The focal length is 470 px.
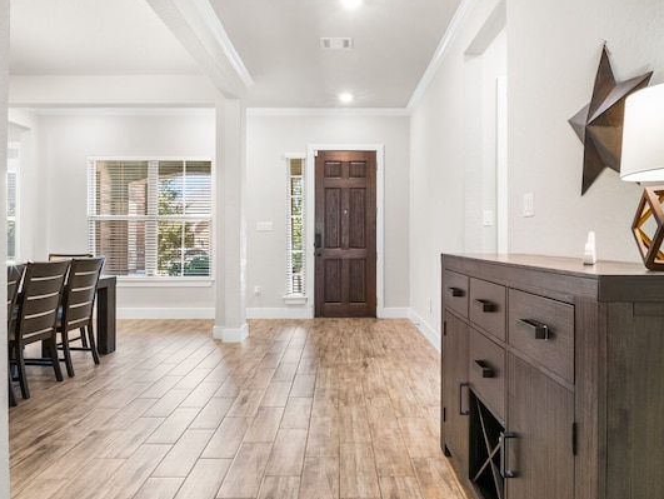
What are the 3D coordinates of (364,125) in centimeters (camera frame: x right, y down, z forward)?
(43, -161, 619)

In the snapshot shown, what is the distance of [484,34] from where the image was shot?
3215mm

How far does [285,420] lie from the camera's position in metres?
2.58

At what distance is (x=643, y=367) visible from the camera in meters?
0.84

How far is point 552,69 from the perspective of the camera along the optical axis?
213cm

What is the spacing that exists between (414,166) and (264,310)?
266cm

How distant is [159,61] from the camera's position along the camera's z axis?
476 centimetres

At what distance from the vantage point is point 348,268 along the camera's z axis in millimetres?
6163

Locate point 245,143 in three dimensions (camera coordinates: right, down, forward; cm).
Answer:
(-102, -126, 568)

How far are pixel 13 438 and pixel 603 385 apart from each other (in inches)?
107

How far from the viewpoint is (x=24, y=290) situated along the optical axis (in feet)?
10.0

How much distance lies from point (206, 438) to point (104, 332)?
238 centimetres

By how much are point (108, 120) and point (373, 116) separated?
3468 millimetres

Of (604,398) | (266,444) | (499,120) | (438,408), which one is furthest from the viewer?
(499,120)

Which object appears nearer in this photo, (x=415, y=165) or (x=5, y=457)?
(x=5, y=457)

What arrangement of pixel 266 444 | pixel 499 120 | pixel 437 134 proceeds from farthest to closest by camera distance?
1. pixel 437 134
2. pixel 499 120
3. pixel 266 444

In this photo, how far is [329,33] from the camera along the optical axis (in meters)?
3.88

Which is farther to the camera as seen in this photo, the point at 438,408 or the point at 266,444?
the point at 438,408

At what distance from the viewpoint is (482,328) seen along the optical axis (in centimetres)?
162

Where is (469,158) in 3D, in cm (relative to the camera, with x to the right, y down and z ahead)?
(106, -70, 363)

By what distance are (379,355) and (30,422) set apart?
2570 mm

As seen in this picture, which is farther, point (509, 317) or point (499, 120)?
point (499, 120)

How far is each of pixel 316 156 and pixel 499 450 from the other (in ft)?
16.6
